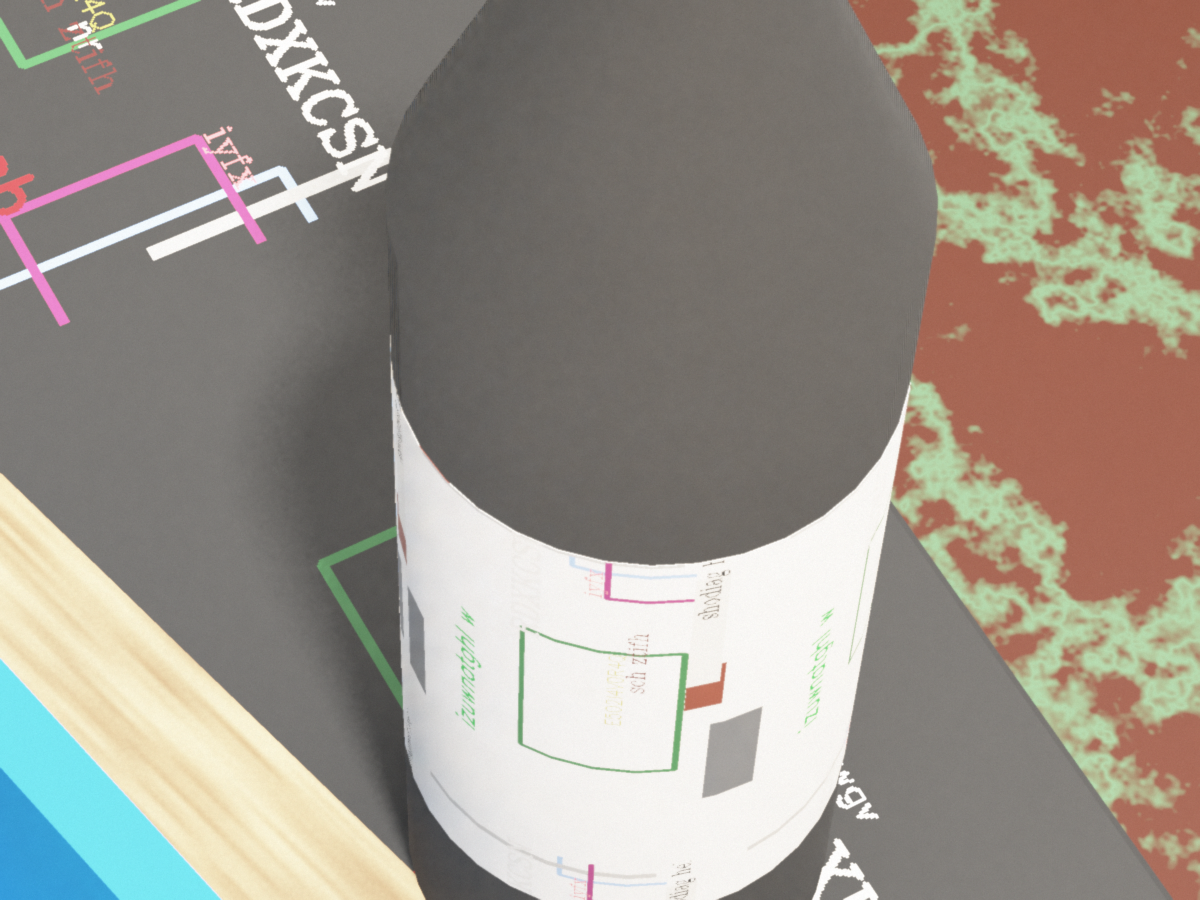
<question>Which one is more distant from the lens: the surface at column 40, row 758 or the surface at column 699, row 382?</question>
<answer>The surface at column 40, row 758</answer>
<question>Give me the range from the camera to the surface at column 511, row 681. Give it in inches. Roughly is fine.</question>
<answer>21 in</answer>
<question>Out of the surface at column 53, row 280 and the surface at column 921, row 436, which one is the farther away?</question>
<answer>The surface at column 921, row 436</answer>
